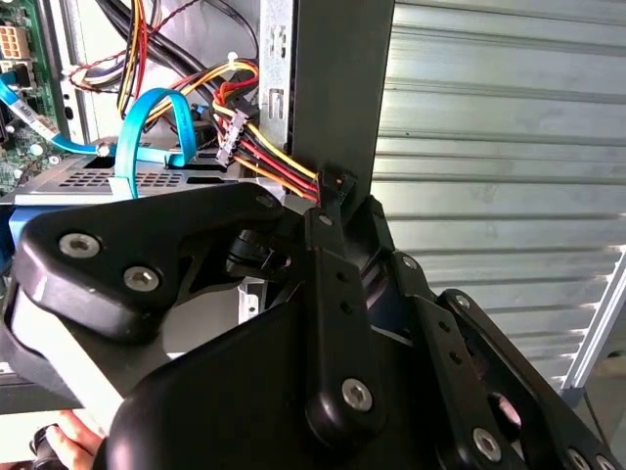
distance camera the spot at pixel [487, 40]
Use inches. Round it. Approximately 13 in.
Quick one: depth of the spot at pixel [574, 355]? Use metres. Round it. I'd say 0.51 m.
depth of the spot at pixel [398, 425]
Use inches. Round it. Maybe 3 in.
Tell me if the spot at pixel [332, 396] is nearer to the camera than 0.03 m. No.
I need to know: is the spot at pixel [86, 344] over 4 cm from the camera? Yes.
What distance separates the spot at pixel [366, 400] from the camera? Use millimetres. Estimated at 65 mm.
